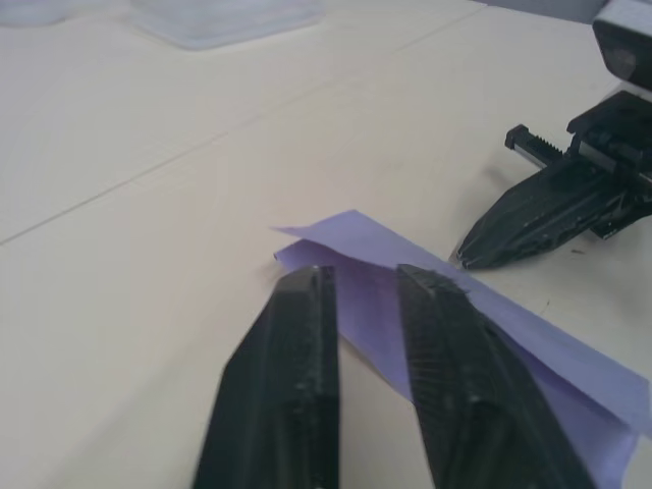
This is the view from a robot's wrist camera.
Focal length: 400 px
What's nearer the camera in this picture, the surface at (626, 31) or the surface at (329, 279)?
the surface at (329, 279)
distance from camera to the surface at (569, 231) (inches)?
about 7.3 inches
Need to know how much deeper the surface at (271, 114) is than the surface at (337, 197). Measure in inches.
about 3.0 inches
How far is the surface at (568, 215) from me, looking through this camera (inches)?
about 7.2 inches
